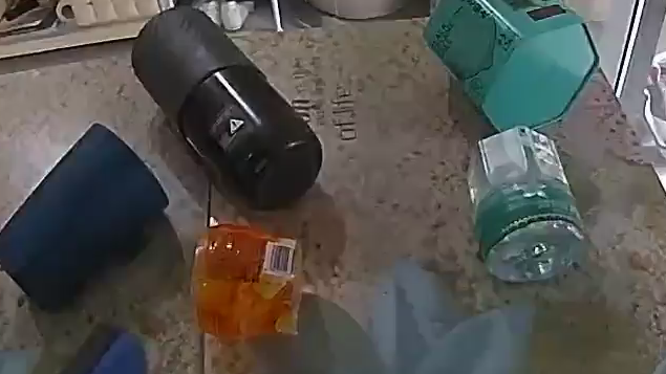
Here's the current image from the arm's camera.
For a robot that picked up the black cylinder at (211, 92), which way would it carry it to reach the teal box at (508, 40), left or right in the frame? Answer: right
Assess: is the black cylinder at (211, 92) too wide for a finger spread of 43 mm? Answer: yep
